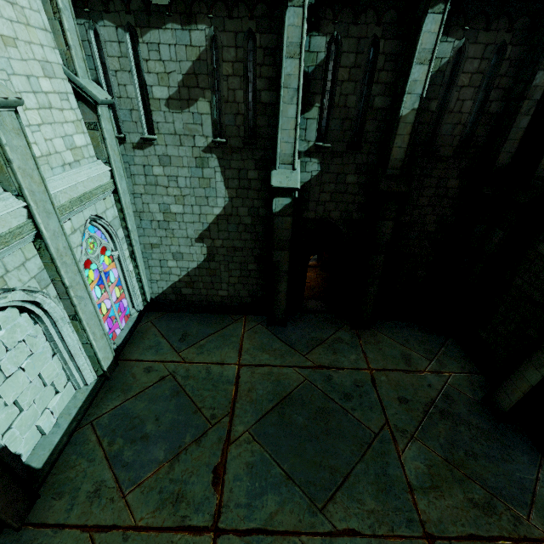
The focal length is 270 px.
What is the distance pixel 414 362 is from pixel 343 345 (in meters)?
2.35

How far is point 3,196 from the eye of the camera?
5.08 meters

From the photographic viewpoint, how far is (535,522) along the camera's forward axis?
5.75m

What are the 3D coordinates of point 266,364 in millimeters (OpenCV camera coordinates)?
(-181, 3017, 8898)

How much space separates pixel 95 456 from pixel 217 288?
19.5ft

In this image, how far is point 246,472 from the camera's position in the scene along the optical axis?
6316 millimetres

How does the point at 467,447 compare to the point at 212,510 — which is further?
the point at 467,447

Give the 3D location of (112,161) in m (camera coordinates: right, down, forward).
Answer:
(-4.62, -3.22, 7.89)

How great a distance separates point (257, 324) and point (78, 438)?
6.01 m

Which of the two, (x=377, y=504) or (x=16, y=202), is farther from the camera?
(x=377, y=504)

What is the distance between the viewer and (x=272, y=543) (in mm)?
5320

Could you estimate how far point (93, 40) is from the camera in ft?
22.7

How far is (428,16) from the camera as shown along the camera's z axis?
20.5 feet

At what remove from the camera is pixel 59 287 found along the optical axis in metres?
6.41

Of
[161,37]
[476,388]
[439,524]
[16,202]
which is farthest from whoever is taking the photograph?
[476,388]

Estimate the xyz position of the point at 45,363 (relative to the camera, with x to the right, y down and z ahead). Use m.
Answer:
(-5.52, 2.23, 6.63)

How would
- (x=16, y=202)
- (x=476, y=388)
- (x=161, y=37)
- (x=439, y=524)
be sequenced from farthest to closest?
(x=476, y=388)
(x=161, y=37)
(x=439, y=524)
(x=16, y=202)

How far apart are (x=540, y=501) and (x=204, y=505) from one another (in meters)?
7.42

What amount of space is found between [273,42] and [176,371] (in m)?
9.58

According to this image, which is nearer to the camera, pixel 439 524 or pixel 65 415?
pixel 439 524

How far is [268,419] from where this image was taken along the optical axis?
7371 millimetres

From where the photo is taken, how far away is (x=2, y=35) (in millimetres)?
5238

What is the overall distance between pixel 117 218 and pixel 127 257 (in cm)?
143
